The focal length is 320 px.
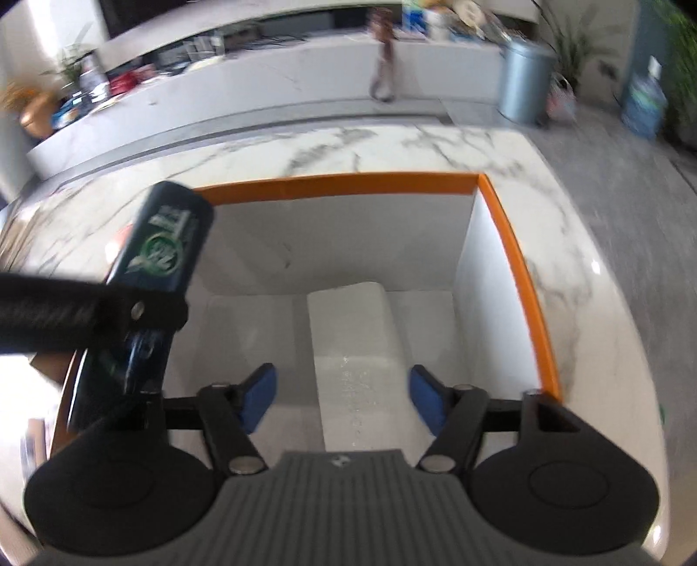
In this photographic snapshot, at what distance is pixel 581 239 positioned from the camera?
0.932 ft

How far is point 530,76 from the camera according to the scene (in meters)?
1.02

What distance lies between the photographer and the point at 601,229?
0.83 meters

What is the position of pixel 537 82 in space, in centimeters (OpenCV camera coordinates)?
(86.4, -93.4, 102.9)

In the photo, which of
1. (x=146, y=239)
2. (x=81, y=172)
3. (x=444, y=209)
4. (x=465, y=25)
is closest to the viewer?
(x=146, y=239)

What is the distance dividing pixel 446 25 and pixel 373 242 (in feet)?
5.36

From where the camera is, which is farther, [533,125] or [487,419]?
[533,125]

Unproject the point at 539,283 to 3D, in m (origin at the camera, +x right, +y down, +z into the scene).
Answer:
(0.178, -0.009, 0.259)

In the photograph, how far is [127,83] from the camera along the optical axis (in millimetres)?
1368

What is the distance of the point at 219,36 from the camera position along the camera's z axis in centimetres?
125.3

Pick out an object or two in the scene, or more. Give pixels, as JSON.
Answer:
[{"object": "white glasses case", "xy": [355, 330]}]

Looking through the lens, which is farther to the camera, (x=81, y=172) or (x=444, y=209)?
(x=81, y=172)

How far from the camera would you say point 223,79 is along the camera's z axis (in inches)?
51.64

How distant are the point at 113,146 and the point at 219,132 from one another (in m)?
0.88

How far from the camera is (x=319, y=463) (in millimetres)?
56

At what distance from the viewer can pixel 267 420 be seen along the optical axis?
21.4 centimetres

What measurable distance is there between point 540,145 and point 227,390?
4.955 feet

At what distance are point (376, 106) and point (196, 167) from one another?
1228 millimetres
